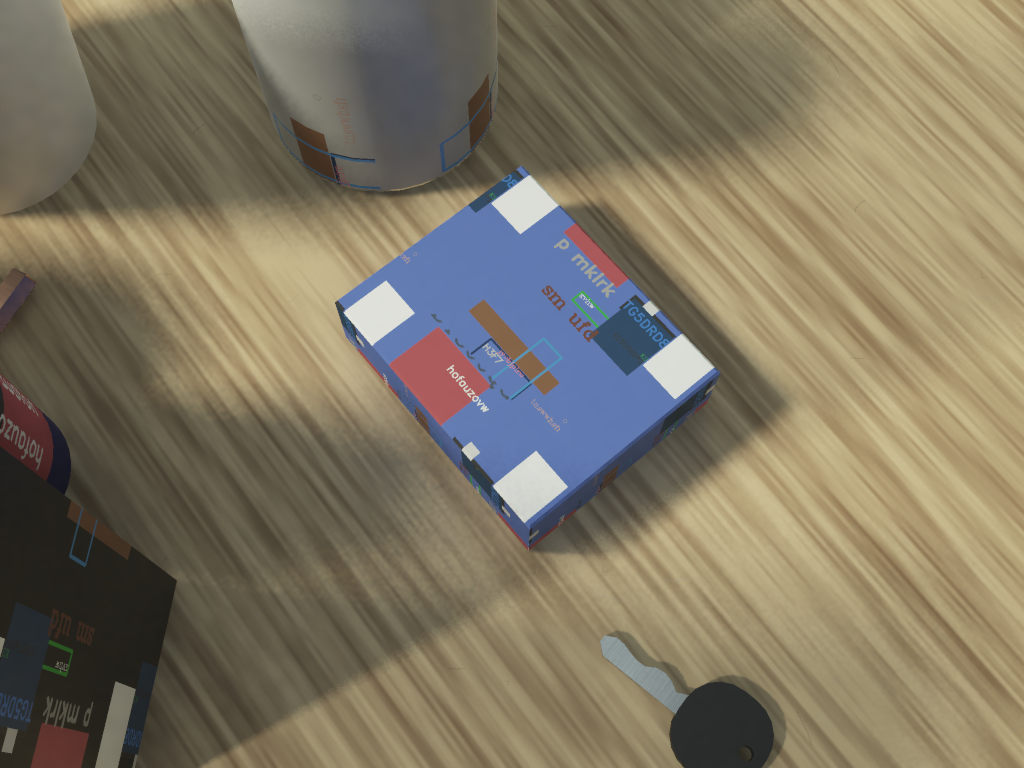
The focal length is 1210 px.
Input: Give me the range from the camera to the key @ [702, 715].
1) 47.1 centimeters
2) 32.5 centimeters
Output: 2
Input: Give me the range from the camera to the box @ [526, 354].
1) 19.6 centimeters
2) 33.5 centimeters
3) 97.8 centimeters
4) 57.2 centimeters
Output: 2
Input: gripper aperture needed for the box @ [526, 354]?
1) 39.0 centimeters
2) 82.4 centimeters
3) 8.8 centimeters
4) 18.5 centimeters
Output: 3
Input: Measure how far the box @ [526, 354] and the key @ [702, 715] are from each other.
1) 10.8 centimeters
2) 20.5 centimeters
Output: 1
